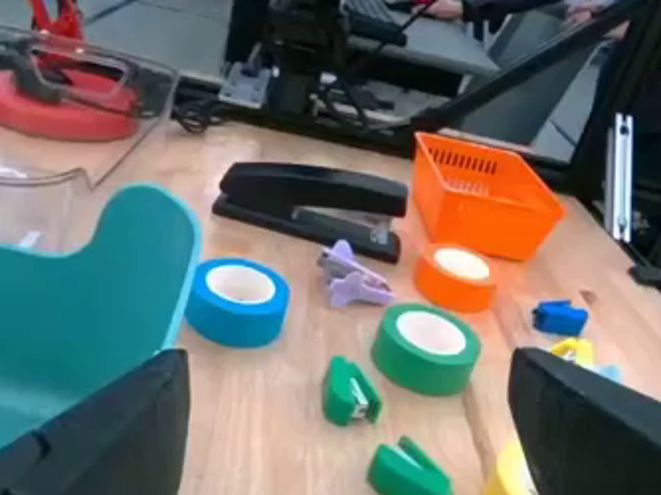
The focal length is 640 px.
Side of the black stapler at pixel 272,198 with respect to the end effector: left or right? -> left
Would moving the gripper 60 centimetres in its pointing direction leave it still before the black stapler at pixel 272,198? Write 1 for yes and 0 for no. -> 0
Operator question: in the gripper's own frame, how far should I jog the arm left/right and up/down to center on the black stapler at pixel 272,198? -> left by 2.5 centimetres / down by 7.7 centimetres
